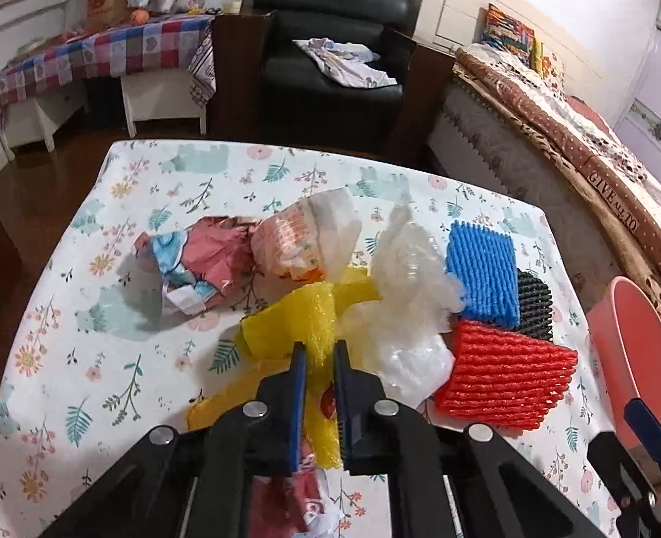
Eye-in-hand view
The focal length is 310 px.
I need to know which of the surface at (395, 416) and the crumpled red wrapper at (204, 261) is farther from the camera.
The crumpled red wrapper at (204, 261).
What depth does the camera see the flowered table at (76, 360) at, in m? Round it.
About 0.13 meters.
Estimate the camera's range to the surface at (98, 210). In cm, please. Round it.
About 20 centimeters.
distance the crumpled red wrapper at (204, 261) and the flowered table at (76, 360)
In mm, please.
About 109 millimeters.
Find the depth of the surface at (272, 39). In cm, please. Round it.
About 103 centimeters.
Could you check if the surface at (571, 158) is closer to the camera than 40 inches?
Yes.
